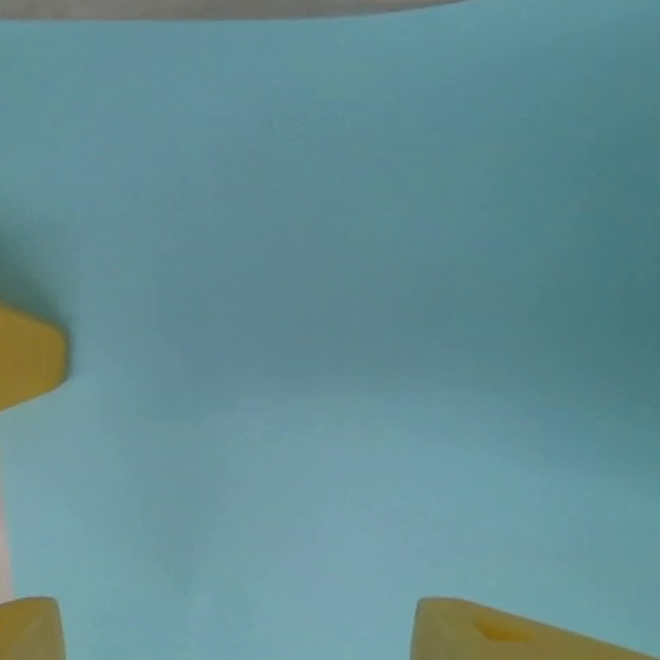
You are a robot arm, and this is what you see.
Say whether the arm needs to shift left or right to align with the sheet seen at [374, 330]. right
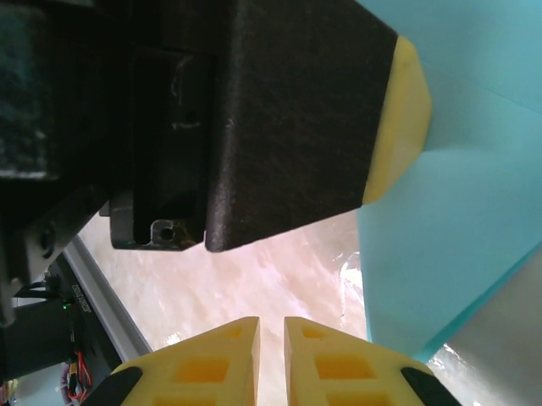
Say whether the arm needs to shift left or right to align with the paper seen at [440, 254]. right
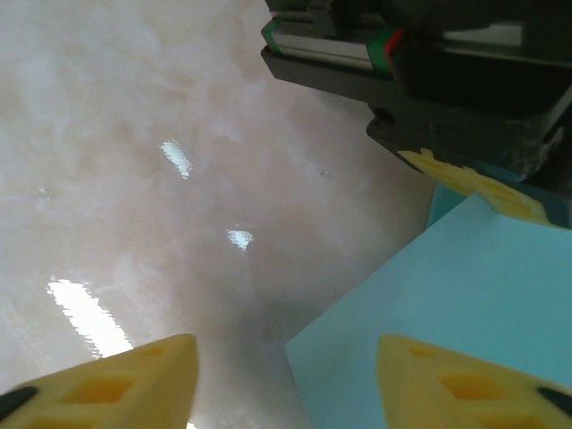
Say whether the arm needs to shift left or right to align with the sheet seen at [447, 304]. right
